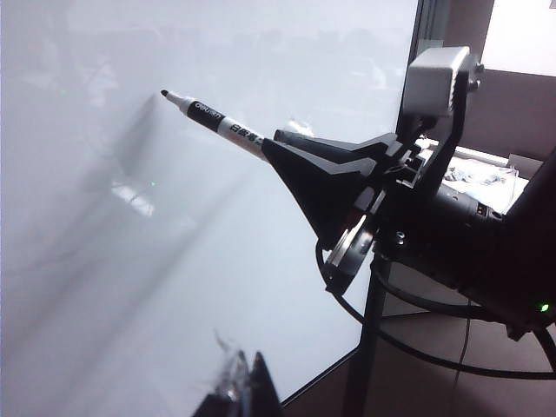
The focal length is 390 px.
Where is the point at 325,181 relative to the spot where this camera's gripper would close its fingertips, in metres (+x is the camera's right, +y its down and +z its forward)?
(0.034, -0.056, 0.150)

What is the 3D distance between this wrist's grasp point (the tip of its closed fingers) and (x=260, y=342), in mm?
440

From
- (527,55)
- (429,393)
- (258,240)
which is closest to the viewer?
(258,240)

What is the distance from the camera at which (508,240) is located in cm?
21.8

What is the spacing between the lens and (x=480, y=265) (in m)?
0.222

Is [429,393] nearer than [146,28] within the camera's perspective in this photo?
No

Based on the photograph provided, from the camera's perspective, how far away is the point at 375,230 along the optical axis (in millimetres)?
227

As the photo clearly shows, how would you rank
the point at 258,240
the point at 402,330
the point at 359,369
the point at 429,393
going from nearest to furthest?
the point at 258,240
the point at 359,369
the point at 429,393
the point at 402,330

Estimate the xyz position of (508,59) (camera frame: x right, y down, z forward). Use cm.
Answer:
(147.0, -98.9, 260.9)

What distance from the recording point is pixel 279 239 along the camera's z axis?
47.0 centimetres

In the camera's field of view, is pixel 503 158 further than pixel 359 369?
Yes

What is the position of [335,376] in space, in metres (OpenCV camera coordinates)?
(0.090, 0.299, 0.709)

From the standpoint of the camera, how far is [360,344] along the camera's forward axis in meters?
0.724

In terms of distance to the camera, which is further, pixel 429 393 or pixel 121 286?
pixel 429 393

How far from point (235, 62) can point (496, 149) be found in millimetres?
1514

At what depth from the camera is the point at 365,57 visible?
1.536ft

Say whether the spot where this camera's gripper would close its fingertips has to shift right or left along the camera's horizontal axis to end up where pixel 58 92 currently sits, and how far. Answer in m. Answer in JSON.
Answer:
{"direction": "left", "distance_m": 0.141}

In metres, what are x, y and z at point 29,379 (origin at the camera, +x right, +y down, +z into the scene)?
(-0.204, 0.136, 0.315)

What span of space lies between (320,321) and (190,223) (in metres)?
0.311

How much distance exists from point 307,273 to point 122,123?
1.053 ft

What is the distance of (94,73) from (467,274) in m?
0.273

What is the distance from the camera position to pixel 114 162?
30.5 centimetres

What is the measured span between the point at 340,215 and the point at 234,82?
0.590 ft

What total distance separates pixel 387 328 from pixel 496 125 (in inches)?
37.91

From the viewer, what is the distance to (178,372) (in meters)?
0.428

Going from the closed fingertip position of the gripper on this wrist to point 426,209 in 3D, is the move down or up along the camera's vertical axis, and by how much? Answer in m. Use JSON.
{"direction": "up", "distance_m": 0.038}

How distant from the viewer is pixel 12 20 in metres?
0.234
